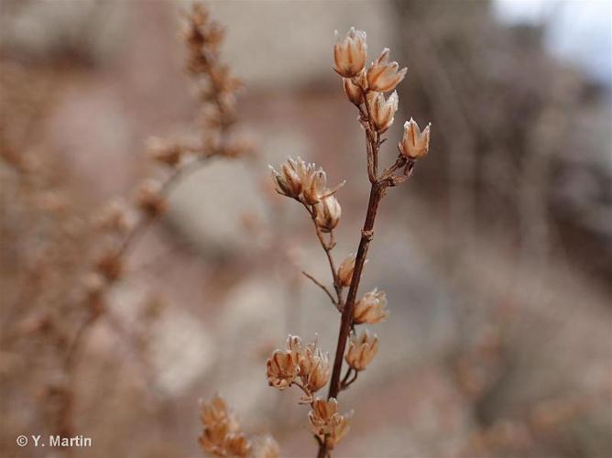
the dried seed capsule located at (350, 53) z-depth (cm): 7.2
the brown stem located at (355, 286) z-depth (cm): 7.5
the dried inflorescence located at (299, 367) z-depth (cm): 7.6
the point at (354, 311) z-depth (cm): 7.9
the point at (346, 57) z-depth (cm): 7.2
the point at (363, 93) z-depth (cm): 7.3
